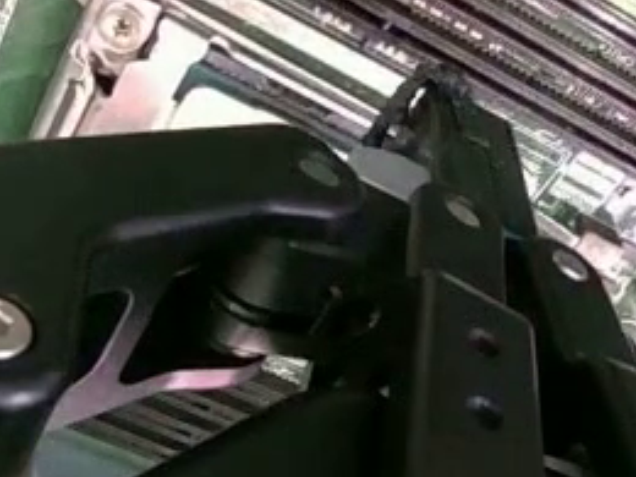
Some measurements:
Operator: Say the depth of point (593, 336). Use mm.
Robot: 112 mm
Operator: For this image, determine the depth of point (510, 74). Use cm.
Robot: 18.0 cm
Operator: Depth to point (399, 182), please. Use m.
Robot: 0.131 m
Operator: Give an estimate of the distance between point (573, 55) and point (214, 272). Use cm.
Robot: 9.7 cm
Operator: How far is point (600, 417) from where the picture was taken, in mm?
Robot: 96 mm
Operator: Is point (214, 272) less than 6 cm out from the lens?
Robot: no
